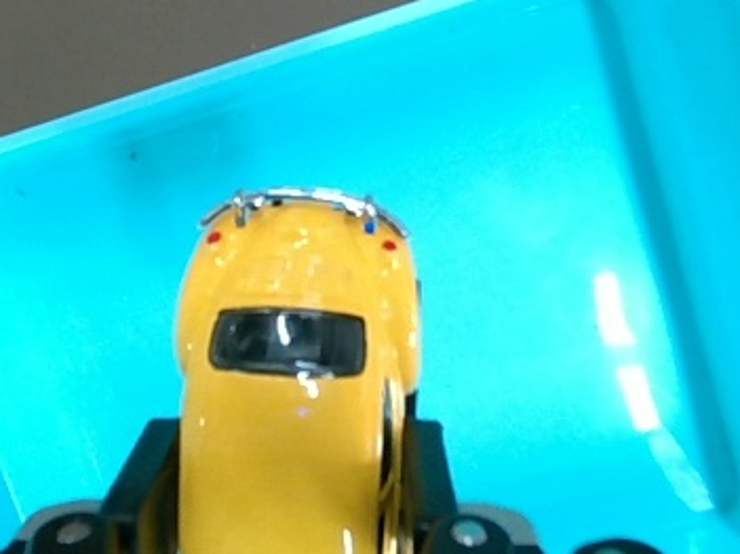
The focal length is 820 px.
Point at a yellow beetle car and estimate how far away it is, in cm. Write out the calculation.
Pixel: (296, 453)
Edge pixels: (180, 430), (405, 435)
Span in the image = sqrt((405 - 180)^2 + (435 - 430)^2) = 225 px
Actual span: about 4.0 cm
Depth = focal length * actual span / span in the image = 820 * 4.0 / 225 = 14.6 cm
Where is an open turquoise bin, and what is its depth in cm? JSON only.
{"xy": [736, 274], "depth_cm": 27.7}
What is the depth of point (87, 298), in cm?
33.5
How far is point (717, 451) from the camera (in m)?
0.327
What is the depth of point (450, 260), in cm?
32.5
